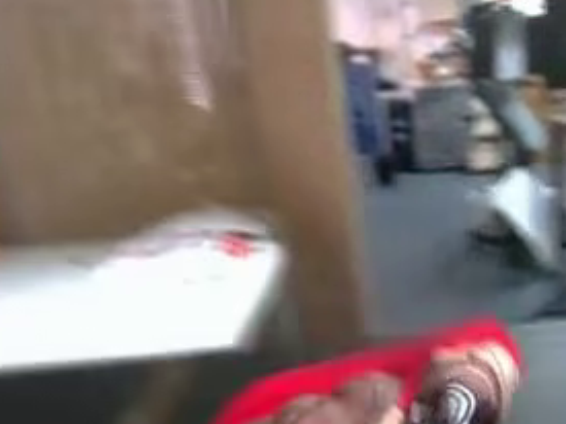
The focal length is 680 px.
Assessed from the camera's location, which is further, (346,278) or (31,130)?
(31,130)

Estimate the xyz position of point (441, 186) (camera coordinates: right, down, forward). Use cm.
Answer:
(133.8, -22.2, 562.7)

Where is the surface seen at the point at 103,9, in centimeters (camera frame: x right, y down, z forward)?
(-32.2, -37.6, 141.5)

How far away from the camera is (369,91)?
6.619 meters

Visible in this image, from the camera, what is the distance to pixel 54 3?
55.58 inches

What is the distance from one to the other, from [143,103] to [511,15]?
2.054m

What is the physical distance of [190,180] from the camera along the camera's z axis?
147.0 centimetres

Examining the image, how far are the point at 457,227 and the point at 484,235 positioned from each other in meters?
0.501

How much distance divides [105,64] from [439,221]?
336.0 centimetres

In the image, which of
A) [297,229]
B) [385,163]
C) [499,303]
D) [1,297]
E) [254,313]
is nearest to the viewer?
[254,313]

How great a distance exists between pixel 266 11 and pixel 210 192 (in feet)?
1.303

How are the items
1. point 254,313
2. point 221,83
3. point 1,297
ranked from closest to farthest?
point 254,313
point 1,297
point 221,83

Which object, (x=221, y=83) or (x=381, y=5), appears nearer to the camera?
(x=221, y=83)

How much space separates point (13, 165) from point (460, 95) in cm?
522.2

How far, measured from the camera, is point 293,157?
1.281 meters

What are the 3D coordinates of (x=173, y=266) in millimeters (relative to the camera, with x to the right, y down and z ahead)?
(-150, 81, 1027)

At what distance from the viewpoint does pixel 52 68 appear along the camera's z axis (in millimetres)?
1434

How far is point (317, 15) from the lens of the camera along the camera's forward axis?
3.368ft

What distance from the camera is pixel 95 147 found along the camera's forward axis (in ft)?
4.798

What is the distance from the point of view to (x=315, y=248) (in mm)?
1220

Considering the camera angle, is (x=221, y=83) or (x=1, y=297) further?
(x=221, y=83)

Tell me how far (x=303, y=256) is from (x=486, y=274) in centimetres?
228.2

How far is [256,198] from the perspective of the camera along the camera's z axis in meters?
1.451
